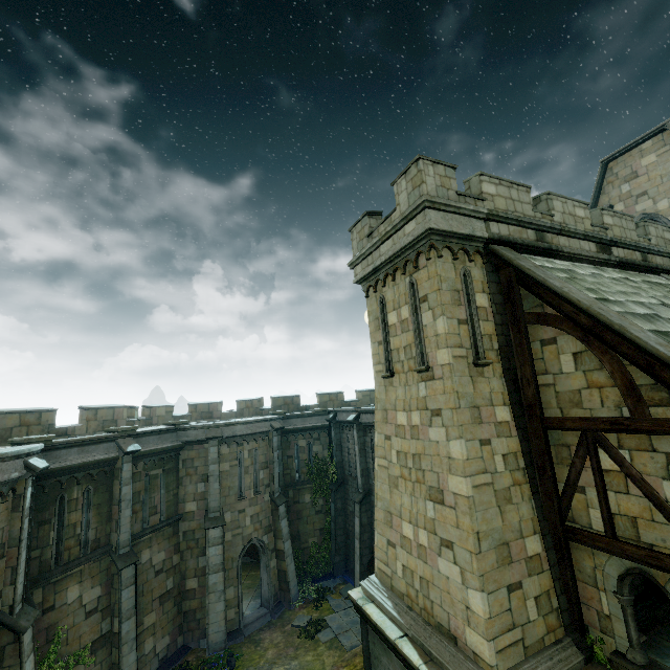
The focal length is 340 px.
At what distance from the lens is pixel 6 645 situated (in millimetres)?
9523

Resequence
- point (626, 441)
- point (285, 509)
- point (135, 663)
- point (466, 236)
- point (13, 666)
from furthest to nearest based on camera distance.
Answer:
point (285, 509) → point (135, 663) → point (13, 666) → point (466, 236) → point (626, 441)

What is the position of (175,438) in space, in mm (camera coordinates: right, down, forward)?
(-8437, 5449, 17703)

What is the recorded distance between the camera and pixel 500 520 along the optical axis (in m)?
7.36

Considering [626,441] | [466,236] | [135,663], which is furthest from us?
[135,663]

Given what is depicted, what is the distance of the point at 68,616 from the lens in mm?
12141

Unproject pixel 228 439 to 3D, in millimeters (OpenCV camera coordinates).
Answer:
(-5937, 5820, 18719)

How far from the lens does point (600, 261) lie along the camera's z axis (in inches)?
450

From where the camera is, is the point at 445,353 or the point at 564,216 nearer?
the point at 445,353

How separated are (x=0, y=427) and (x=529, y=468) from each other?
64.2 feet

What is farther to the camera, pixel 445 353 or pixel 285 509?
pixel 285 509

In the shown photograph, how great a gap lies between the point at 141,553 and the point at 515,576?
15.6 meters

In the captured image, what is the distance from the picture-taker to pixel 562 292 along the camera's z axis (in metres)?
7.50

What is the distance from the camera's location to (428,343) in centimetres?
864

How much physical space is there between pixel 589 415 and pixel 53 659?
1817cm

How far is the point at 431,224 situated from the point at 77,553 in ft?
56.4

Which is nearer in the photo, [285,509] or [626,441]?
[626,441]

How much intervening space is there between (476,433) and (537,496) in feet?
7.10

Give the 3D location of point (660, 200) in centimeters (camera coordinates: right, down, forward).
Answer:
(1707, -706, 1759)

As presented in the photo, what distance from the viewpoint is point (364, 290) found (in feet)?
37.9

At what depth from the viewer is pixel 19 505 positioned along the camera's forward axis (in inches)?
404

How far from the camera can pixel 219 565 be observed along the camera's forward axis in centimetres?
1666

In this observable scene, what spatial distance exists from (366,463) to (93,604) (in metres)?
13.5
